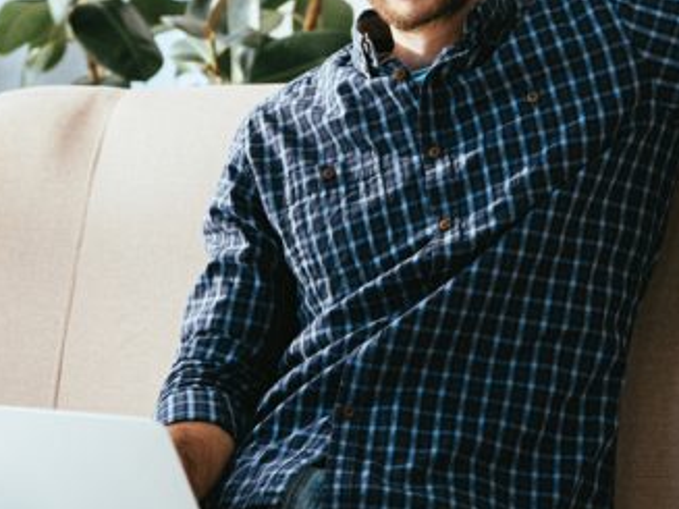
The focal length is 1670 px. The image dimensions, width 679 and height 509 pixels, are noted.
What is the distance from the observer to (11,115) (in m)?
2.04

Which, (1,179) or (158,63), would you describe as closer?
(1,179)

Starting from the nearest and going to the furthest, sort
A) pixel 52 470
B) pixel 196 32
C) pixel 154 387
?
pixel 52 470, pixel 154 387, pixel 196 32

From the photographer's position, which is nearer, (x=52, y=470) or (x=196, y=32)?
(x=52, y=470)

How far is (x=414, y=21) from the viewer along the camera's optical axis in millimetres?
1652

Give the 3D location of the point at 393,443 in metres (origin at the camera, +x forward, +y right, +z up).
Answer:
(1.50, 0.05, -0.17)

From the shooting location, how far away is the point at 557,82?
5.10ft

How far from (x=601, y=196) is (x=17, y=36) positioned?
5.24ft

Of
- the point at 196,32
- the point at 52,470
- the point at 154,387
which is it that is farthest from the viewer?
the point at 196,32

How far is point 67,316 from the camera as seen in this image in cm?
191

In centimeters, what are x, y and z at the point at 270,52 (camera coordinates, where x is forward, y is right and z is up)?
(268, -11, 32)

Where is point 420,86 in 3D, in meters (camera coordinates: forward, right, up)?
(1.61, 0.08, 0.16)

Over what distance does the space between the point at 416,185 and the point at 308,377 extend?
208mm

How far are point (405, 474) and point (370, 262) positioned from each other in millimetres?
219

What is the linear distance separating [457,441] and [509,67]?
0.36 m

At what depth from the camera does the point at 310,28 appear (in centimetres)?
299

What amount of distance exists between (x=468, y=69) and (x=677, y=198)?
235 mm

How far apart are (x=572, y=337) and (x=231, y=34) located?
1.34 m

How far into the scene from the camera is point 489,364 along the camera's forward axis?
4.94 ft

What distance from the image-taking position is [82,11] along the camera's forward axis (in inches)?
109

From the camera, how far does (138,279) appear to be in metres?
1.89

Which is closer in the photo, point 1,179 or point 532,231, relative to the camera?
point 532,231

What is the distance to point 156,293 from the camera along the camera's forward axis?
73.8 inches
